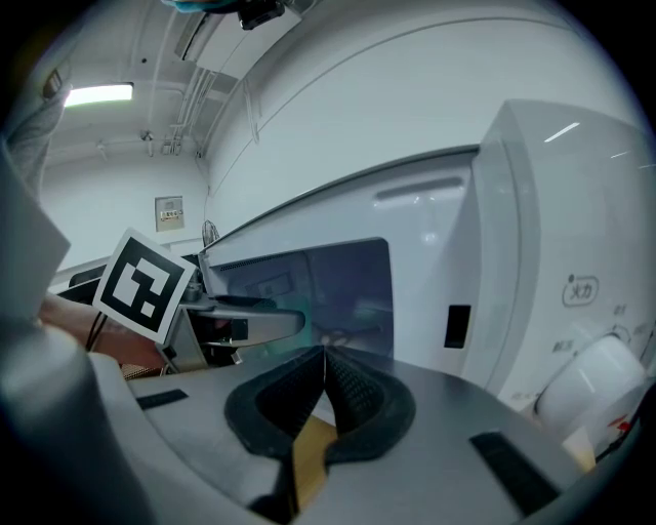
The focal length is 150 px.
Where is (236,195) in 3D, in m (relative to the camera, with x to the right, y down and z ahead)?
(-1.012, -0.791, 1.480)

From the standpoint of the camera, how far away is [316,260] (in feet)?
1.45

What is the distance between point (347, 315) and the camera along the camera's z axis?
1.129 ft

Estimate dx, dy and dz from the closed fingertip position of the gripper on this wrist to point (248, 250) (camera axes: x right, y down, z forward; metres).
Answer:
(-0.064, -0.067, 0.023)

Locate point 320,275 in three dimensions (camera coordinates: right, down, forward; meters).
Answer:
(-0.022, 0.025, 0.444)

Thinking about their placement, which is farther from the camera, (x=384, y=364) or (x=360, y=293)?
(x=360, y=293)

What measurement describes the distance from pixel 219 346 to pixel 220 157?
8.180ft

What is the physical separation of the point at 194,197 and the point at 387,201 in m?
3.00

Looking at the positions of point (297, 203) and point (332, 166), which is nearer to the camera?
point (297, 203)

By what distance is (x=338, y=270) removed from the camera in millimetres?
418

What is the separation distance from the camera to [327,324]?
0.32 m

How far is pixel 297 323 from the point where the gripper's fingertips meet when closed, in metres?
0.06

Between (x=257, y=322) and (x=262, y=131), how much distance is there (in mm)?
1601

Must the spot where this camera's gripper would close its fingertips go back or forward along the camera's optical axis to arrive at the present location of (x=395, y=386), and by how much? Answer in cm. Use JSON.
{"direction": "back", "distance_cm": 5.1}

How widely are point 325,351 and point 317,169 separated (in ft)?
3.21

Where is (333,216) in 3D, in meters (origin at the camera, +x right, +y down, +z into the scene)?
(0.003, -0.025, 0.077)

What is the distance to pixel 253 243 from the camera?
122mm

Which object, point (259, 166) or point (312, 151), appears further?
point (259, 166)

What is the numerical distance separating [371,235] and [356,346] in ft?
0.74

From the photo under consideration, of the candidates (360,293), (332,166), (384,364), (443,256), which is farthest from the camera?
(332,166)

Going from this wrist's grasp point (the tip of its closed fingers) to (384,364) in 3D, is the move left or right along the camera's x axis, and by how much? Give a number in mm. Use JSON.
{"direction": "right", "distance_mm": 39}

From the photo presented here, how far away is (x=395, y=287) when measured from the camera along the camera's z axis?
68 mm

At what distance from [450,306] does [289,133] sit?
1317 millimetres

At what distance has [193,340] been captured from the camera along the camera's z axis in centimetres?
11.7

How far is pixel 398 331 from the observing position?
0.07 m

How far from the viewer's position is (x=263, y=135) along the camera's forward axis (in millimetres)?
1039

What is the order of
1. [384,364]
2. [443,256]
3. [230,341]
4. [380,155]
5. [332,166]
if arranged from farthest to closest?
[332,166]
[380,155]
[230,341]
[384,364]
[443,256]
